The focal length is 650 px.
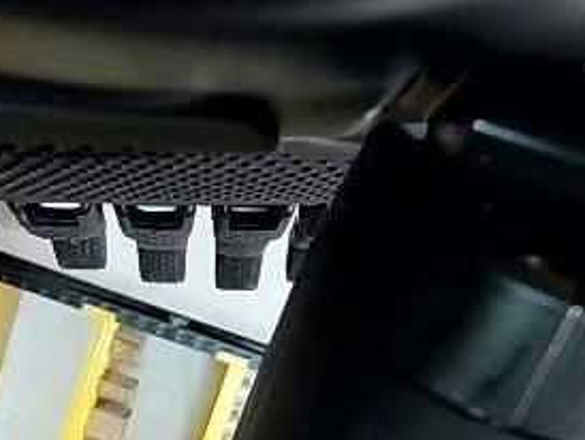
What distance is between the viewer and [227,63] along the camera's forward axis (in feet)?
0.22

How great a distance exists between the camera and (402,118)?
0.07 metres

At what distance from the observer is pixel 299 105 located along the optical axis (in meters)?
0.07

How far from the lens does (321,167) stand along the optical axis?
0.300ft

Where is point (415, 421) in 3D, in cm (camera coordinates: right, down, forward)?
(1.4, 2.2, 7.1)

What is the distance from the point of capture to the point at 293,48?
0.07 metres

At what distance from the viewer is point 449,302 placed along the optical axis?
67 millimetres

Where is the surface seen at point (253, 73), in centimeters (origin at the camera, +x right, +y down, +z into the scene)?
(-0.4, -1.4, 6.8)

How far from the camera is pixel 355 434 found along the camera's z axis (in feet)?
0.24

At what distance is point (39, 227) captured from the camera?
0.448ft

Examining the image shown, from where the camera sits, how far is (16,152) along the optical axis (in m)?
0.09

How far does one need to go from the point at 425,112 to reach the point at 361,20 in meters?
0.01

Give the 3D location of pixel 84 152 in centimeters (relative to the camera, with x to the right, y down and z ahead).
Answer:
(-2.8, -0.9, 8.7)

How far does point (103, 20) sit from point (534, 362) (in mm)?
52

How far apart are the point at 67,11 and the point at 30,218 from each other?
80 mm

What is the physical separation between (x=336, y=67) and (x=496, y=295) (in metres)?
0.03
